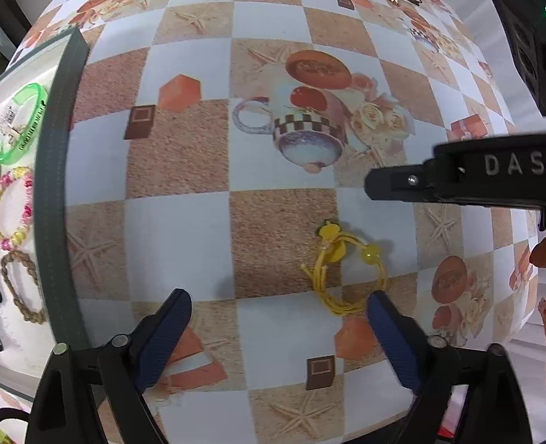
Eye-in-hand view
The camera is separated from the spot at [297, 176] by 0.144 m.
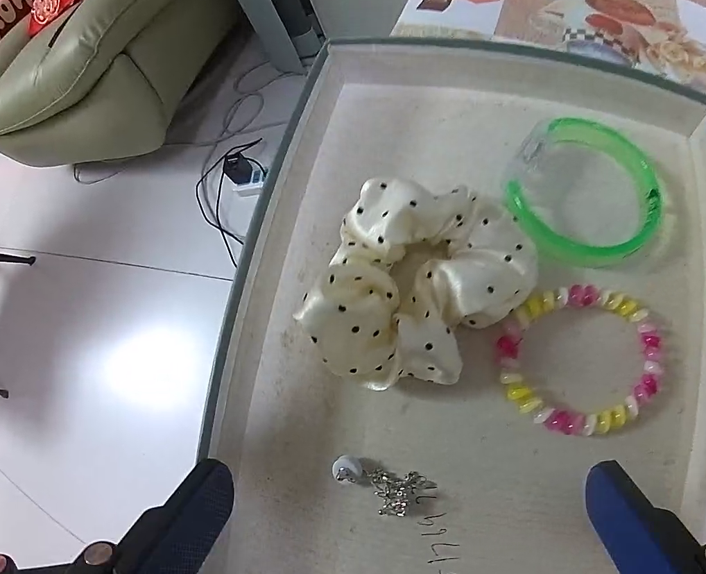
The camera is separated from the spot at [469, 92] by 0.215 m.
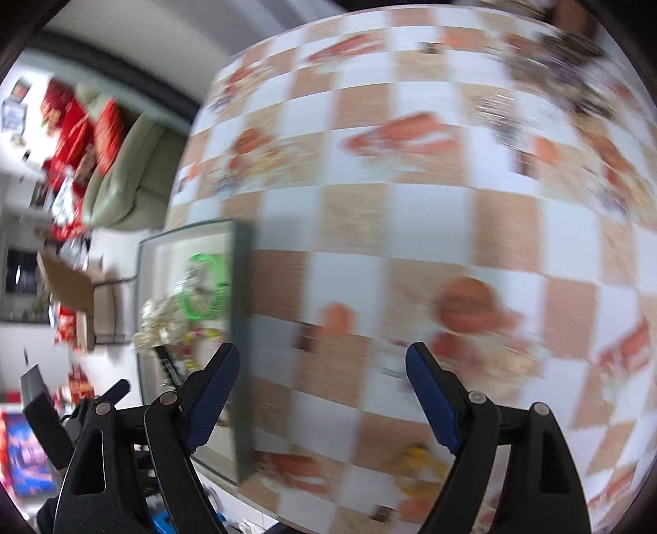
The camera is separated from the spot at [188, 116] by 0.747 m.
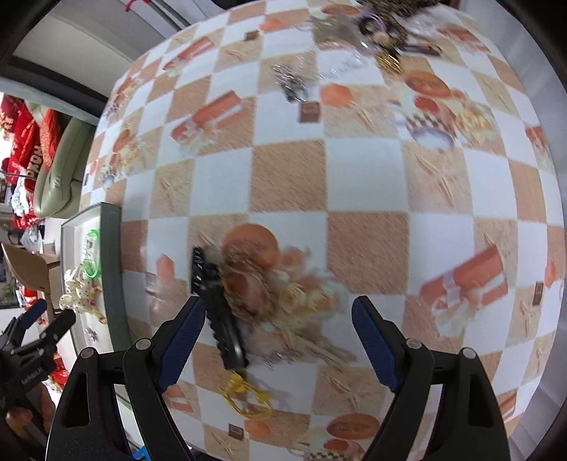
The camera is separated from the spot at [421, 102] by 0.142 m.
